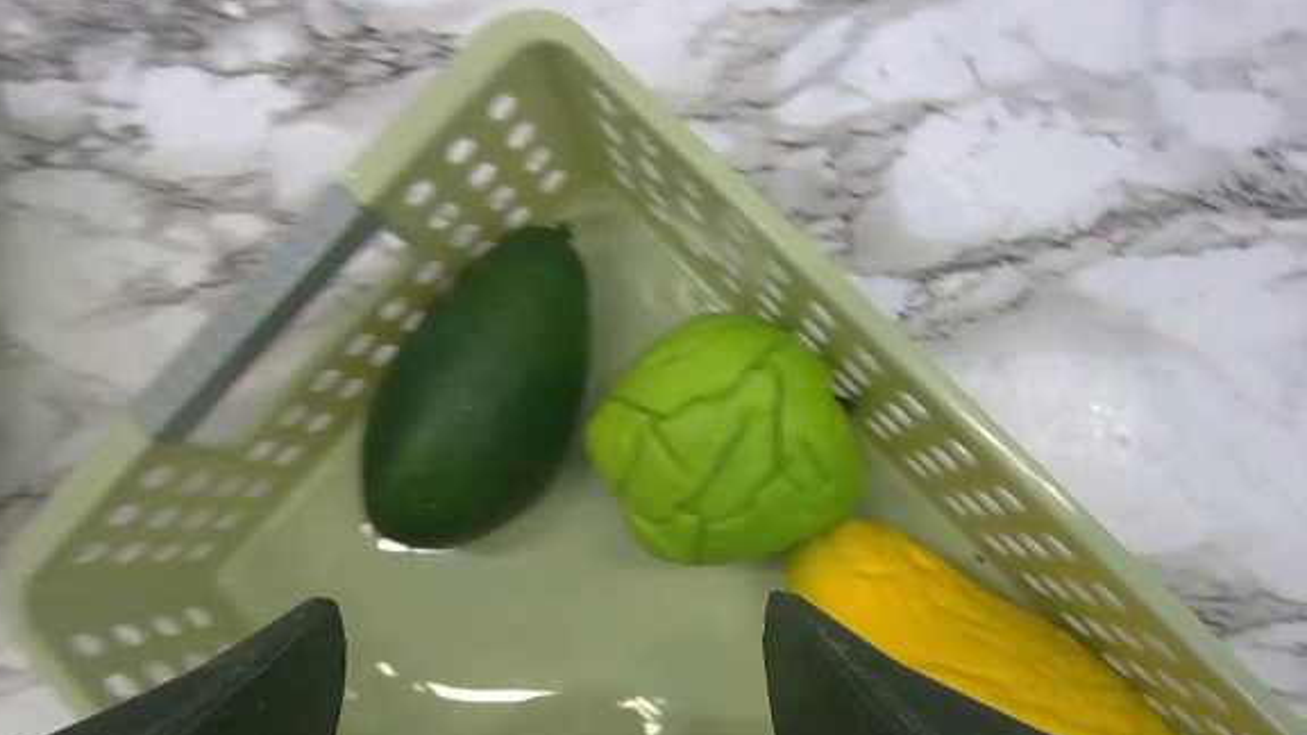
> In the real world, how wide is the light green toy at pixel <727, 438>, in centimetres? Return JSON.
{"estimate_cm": 6.0}
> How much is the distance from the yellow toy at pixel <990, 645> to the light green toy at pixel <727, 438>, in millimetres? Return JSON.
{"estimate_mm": 86}
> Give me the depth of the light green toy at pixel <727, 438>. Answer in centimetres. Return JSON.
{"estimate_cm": 21.1}
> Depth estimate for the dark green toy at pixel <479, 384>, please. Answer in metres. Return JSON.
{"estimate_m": 0.236}
